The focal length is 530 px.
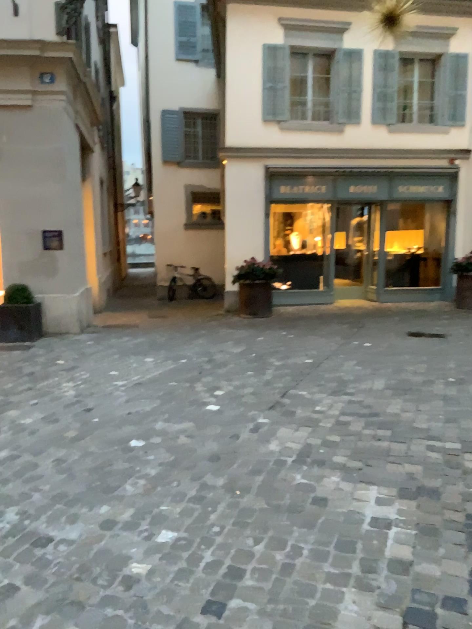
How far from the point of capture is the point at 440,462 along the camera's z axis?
3.07 meters

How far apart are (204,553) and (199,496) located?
490mm

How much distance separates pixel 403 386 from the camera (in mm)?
4617

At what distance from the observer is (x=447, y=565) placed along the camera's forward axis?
2168mm

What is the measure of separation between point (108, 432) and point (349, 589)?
2080mm

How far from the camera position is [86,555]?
2266mm

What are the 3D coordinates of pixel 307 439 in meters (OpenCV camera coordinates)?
(0.48, 0.87, 3.47)

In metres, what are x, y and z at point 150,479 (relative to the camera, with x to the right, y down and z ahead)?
(-0.48, 0.96, 2.94)

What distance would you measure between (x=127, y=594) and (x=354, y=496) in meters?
1.24

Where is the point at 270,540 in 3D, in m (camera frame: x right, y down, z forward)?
(0.16, 1.04, 2.34)

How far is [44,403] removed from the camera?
428 cm

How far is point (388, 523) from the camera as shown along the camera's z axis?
2457 millimetres

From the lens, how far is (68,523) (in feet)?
8.24

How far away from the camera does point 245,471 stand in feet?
9.91

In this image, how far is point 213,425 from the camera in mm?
3752

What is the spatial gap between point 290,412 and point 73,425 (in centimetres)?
160
